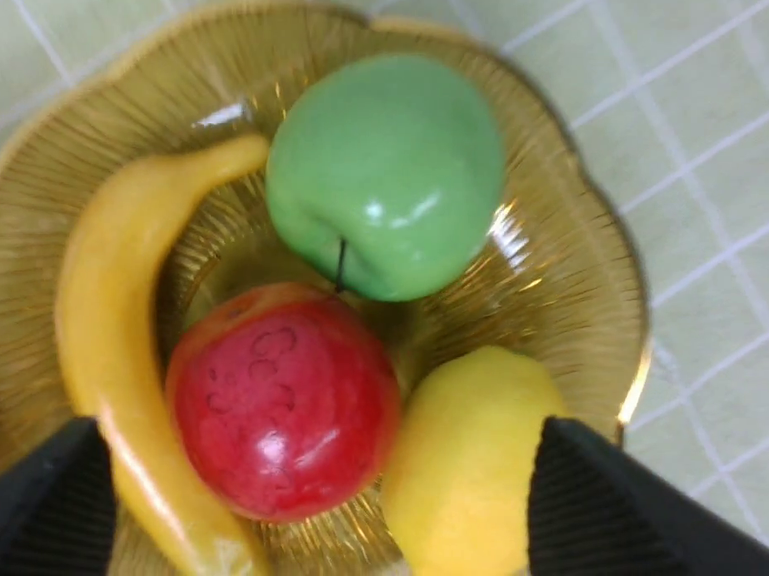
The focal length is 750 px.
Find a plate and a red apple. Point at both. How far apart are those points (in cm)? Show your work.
Plate: pixel (21, 184), depth ≈ 25.8 cm
Red apple: pixel (283, 402), depth ≈ 22.0 cm
Offset across the image ≈ 11.4 cm
Depth offset = 25.8 - 22.0 = 3.8 cm
Total distance = √(offset across the image² + depth offset²) = √(11.4² + 3.8²) = 12.0 cm
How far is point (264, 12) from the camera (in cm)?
26.3
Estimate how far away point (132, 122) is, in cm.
26.2
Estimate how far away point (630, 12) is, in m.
0.289
